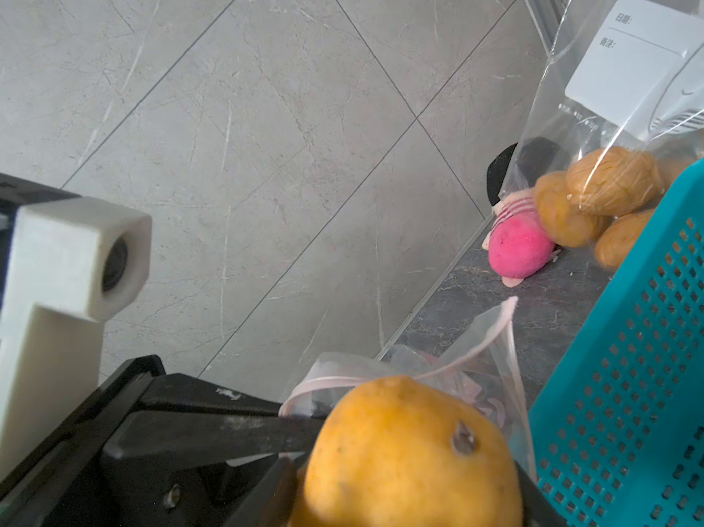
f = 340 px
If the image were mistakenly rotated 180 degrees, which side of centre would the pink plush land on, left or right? Left.
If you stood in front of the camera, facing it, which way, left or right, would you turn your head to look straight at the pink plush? Left.
